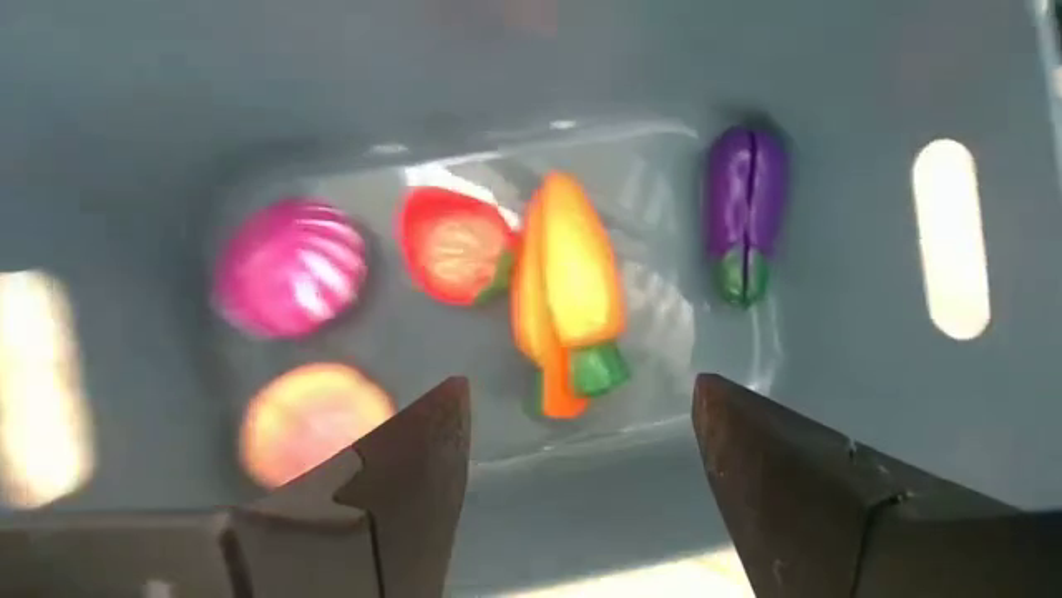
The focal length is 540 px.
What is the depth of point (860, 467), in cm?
6.5
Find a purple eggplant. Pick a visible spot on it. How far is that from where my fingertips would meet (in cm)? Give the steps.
Where the fingertips would meet: pixel (584, 394), depth ≈ 10.9 cm
Purple eggplant: pixel (747, 176), depth ≈ 22.0 cm
Ahead = object depth − fingertip depth = 22.0 − 10.9 = 11.1 cm
Right of the fingertips ≈ 7.7 cm
Down from the fingertips ≈ -7.0 cm
Straight-line distance = √(ahead² + right² + down²) = √(11.1² + 7.7² + (-7.0)²) = 15.2 cm
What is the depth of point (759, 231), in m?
0.22
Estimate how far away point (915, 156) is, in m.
0.17
